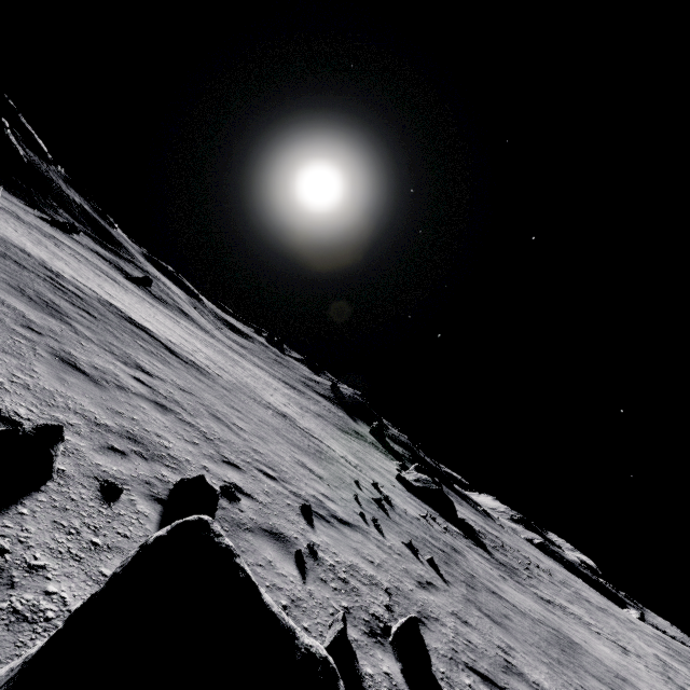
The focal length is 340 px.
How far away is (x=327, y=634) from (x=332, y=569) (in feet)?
5.89

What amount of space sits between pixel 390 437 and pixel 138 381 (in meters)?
74.3

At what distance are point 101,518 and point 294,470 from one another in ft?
23.3

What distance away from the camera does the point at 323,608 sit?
456cm

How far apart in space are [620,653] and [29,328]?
97.8ft

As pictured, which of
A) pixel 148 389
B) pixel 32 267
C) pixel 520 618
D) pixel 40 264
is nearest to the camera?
pixel 148 389

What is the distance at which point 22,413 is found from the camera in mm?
4160

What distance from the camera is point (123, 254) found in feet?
184

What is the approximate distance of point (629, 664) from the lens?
1736cm

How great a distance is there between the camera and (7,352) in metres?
5.34

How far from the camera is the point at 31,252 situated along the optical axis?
15078mm

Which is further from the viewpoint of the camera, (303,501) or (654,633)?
(654,633)

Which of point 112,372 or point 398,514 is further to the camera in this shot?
point 398,514

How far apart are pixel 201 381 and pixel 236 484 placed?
793cm

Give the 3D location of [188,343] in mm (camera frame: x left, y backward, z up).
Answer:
(9875, -21719, 102)

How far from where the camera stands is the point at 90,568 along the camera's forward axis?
112 inches

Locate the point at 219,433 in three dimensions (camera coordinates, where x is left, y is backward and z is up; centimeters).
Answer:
(316, -867, -224)

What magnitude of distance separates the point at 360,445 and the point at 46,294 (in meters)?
35.0

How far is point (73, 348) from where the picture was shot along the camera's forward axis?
747cm

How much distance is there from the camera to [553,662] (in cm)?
916

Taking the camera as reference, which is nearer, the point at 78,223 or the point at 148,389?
the point at 148,389

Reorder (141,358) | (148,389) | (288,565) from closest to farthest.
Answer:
(288,565)
(148,389)
(141,358)

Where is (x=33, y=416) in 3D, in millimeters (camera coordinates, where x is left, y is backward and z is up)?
(3842, -4262, -886)
